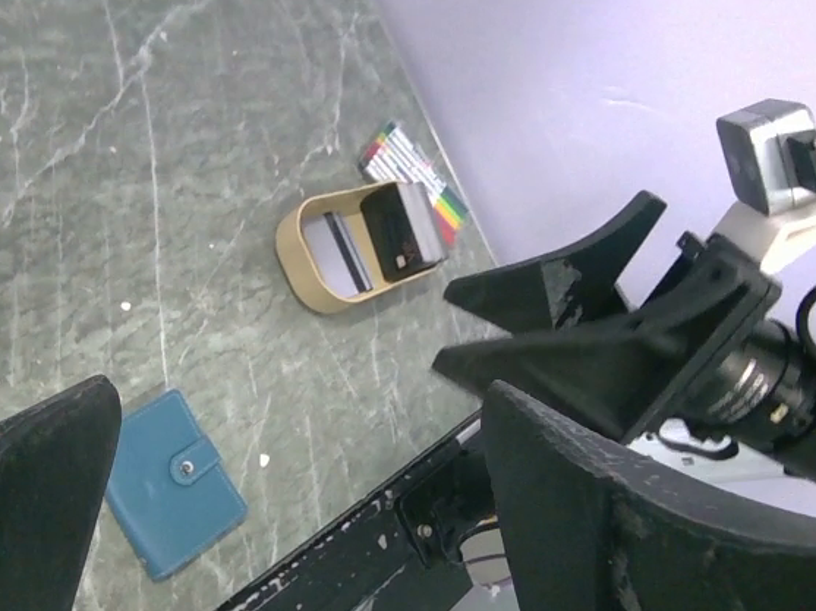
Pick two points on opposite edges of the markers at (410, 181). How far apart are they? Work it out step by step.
Actual size: about 14.5 cm
Edges: (371, 142), (459, 230)
Size in the image = sqrt((459 - 371)^2 + (230 - 142)^2) = 124 px
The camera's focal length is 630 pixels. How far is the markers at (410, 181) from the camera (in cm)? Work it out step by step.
Depth = focal length * actual size / size in the image = 630 * 14.5 / 124 = 73.7 cm
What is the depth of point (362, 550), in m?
0.530
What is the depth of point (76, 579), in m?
0.127
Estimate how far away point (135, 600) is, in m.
0.408
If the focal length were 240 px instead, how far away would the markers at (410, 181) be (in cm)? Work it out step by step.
Depth = focal length * actual size / size in the image = 240 * 14.5 / 124 = 28.1 cm
